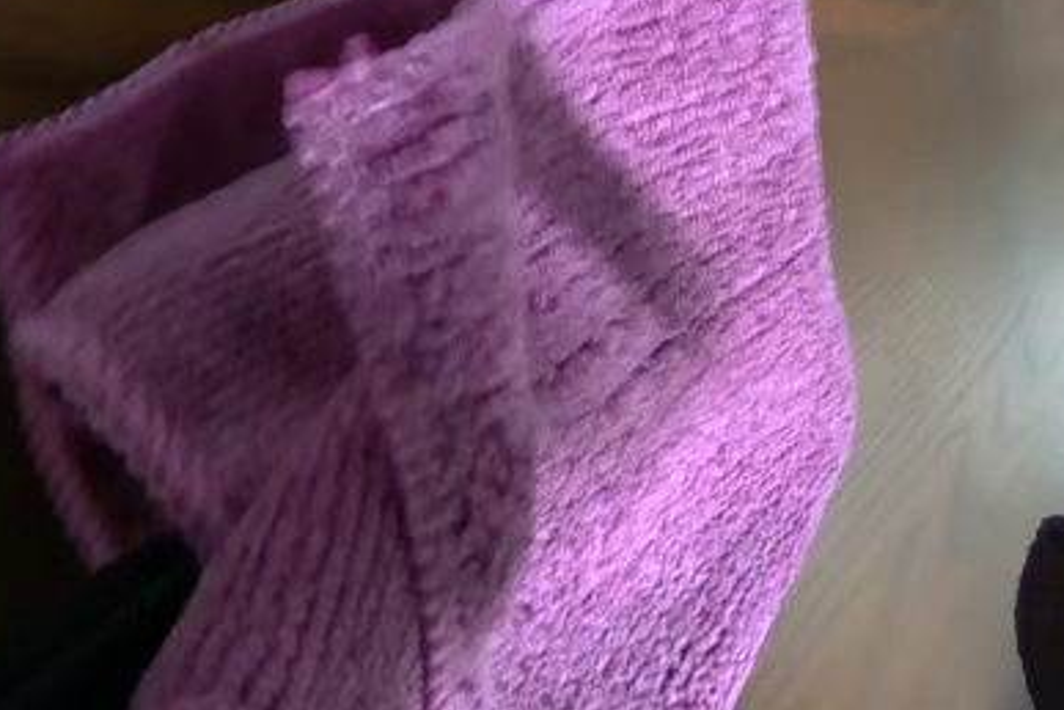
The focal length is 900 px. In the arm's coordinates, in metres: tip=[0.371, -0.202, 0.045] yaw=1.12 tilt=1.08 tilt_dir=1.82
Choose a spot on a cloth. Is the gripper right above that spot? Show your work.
Cloth: pixel (433, 348)
Spot straight below the gripper: (293, 506)
Gap right in the picture ≈ -0.020 m (measured in the arm's xy plane; from this camera angle, the point appears right of the landing spot)
Gap up in the picture ≈ 0.021 m
Picture right, in the arm's axes = (cos(yaw), sin(yaw)) = (cos(1.12), sin(1.12)) = (0.436, 0.900)
Picture up, in the arm's axes = (-sin(yaw), cos(yaw)) = (-0.900, 0.436)
Move = gap right · picture right + gap up · picture up = -0.020 · (0.436, 0.900) + 0.021 · (-0.900, 0.436) = (-0.028, -0.009) m
New position = tip + move = (0.371, -0.202) + (-0.028, -0.009) = (0.343, -0.211) m
Length of the move = √((-0.028)² + (-0.009)²) = 0.029 m
Lined up (within 0.02 m)? 0.029 ≥ 0.02, so no
